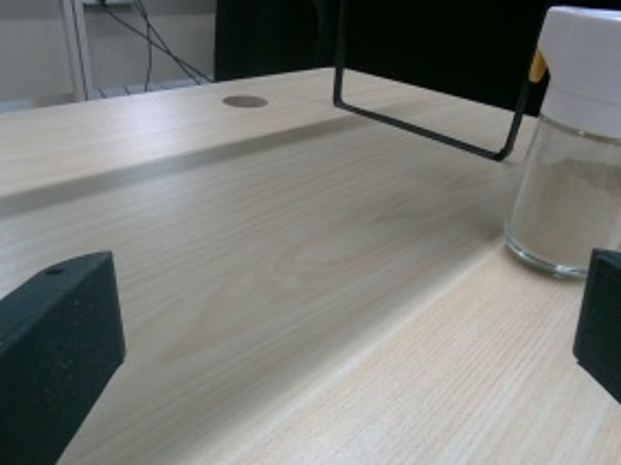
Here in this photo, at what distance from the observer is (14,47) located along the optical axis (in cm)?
137.2

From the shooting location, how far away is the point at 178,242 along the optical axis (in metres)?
0.259

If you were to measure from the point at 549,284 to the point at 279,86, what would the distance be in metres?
0.451

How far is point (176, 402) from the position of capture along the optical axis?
0.544 ft

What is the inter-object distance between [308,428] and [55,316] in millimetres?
113

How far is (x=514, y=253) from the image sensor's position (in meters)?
0.269

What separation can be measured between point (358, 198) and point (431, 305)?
119 mm

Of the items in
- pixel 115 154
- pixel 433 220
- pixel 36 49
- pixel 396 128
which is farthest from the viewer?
pixel 36 49

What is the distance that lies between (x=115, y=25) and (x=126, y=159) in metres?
1.452

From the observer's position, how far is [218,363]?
184 millimetres

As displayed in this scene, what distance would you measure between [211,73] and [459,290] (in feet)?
6.039

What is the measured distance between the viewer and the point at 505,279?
0.255 metres

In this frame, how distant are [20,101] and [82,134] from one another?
130.3cm

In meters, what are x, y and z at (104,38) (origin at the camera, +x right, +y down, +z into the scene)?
(-0.679, -0.640, 1.546)

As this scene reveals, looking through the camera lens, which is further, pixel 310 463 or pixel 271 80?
pixel 271 80

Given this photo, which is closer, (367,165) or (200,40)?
(367,165)

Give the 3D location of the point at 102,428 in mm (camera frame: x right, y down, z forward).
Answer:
(-68, 64, 154)

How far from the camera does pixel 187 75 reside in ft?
5.966

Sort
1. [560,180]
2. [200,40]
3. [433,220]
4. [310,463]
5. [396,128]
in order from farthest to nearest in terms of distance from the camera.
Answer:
[200,40] → [396,128] → [433,220] → [560,180] → [310,463]

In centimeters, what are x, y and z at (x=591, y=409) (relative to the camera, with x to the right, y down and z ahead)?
(10.7, 6.7, 18.1)

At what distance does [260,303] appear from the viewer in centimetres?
21.8

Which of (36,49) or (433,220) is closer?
(433,220)

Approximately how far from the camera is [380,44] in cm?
110.9
